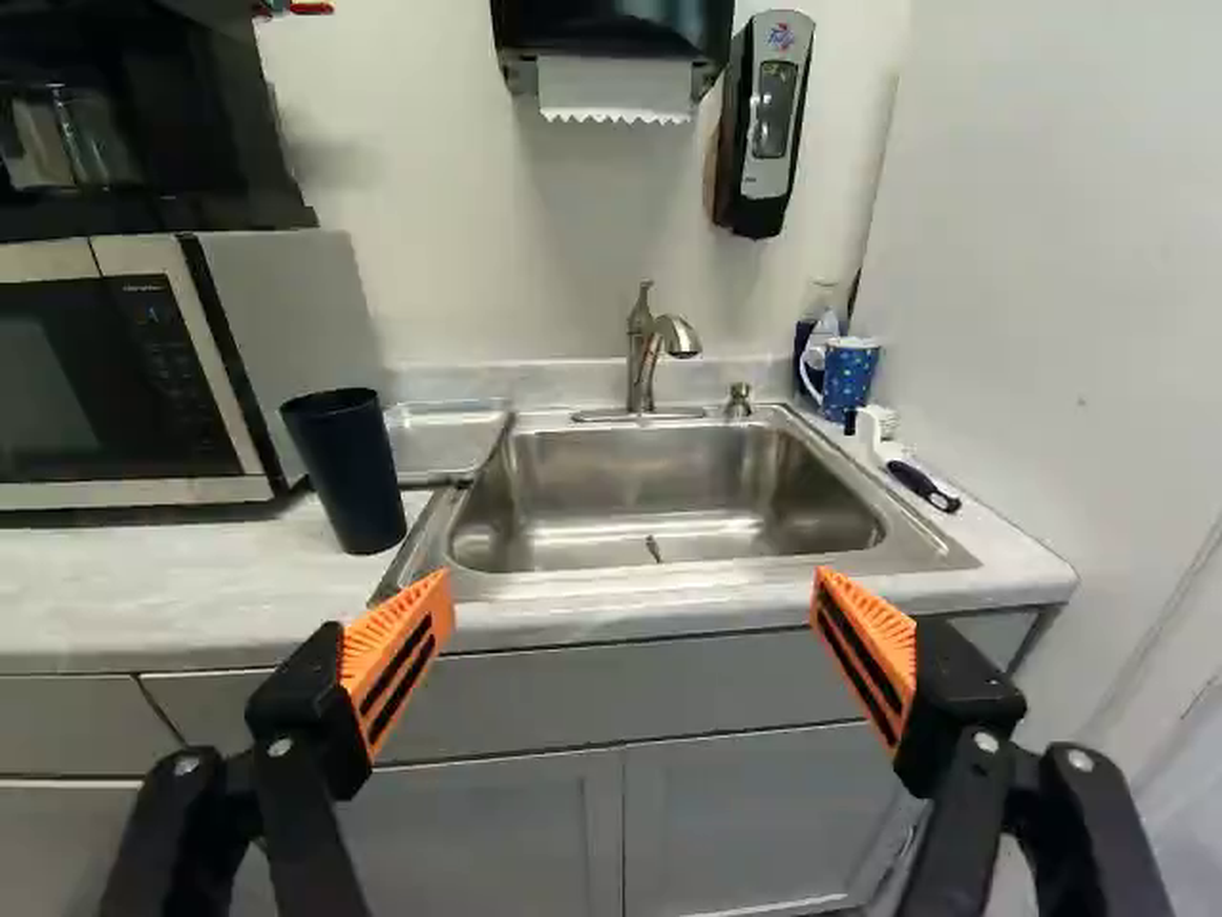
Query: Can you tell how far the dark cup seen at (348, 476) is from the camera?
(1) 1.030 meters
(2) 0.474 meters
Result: 2
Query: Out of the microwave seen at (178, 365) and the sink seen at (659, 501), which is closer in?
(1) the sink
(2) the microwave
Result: 2
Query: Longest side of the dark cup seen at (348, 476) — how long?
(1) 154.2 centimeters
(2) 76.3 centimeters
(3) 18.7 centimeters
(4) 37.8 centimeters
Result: 3
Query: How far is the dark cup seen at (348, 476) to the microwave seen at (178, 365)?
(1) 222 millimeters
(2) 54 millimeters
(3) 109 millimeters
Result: 1
